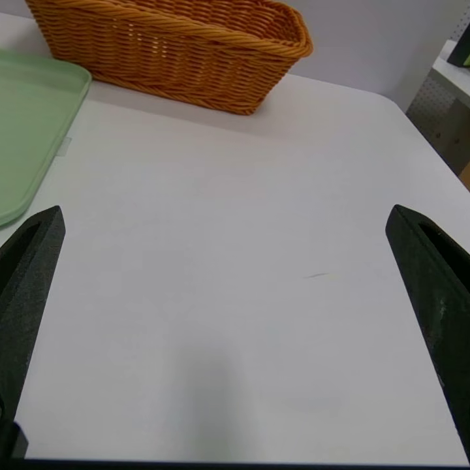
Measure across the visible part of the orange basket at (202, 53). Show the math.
Actual size ≈ 25.0 cm
Opposite edges: (55, 57), (301, 57)
Apparent size = 301 - 55 = 246 px
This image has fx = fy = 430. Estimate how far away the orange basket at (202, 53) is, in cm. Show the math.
Distance from the camera = focal length × actual size / apparent size = 430 × 25.0 / 246 = 43.7 cm
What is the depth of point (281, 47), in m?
0.382
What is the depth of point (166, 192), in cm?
32.8
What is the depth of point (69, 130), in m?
0.370
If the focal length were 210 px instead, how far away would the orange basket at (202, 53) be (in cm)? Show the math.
Distance from the camera = focal length × actual size / apparent size = 210 × 25.0 / 246 = 21.3 cm
